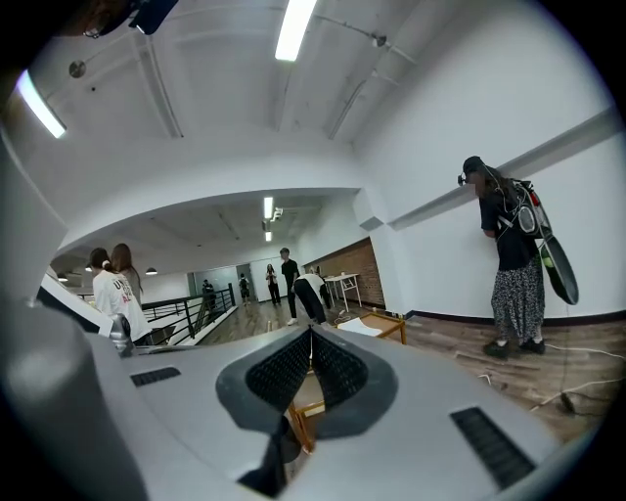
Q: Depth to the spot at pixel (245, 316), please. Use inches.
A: 169.7 in
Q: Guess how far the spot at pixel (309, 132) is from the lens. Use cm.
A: 202.2 cm
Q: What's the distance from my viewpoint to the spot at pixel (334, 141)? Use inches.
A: 84.5 in
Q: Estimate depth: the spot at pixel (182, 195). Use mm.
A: 1366 mm
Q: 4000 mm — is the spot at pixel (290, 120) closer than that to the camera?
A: yes
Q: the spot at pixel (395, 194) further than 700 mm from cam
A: yes
